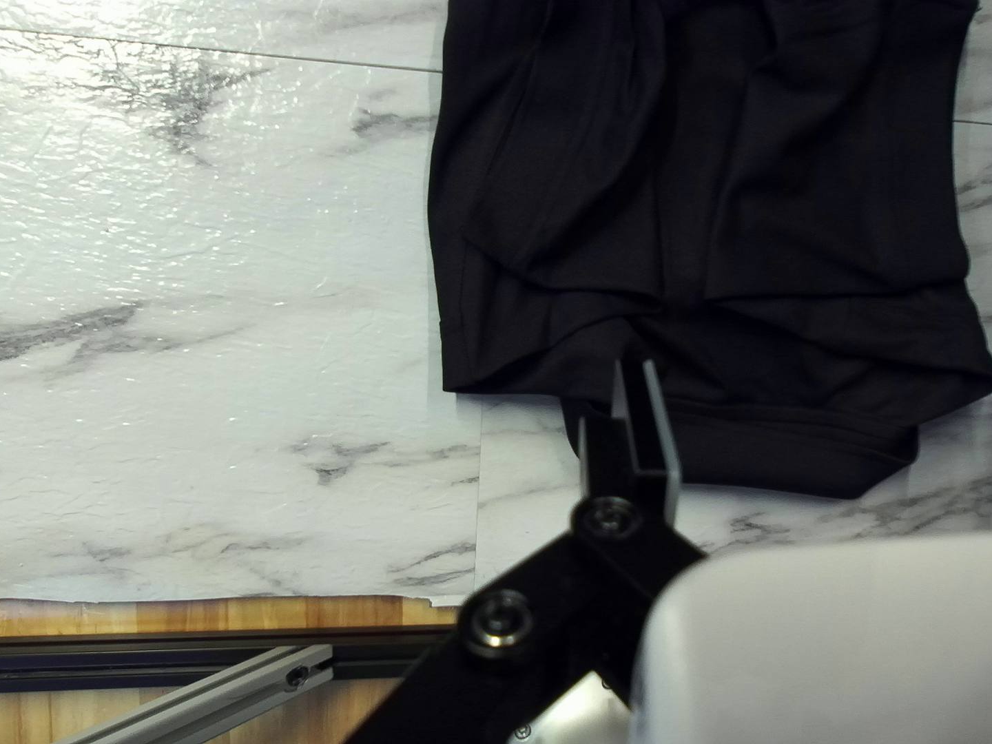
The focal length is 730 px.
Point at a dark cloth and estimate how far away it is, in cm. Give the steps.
Location: (694, 213)
Edge pixels: (432, 249), (965, 249)
Size in pixels = 965 − 432 = 533 px
Real size ≈ 27.8 cm
Distance = focal length × real size / size in pixels = 730 × 27.8 / 533 = 38.1 cm
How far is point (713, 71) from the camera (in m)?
0.37
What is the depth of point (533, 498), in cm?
39.4
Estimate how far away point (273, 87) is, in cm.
34.8
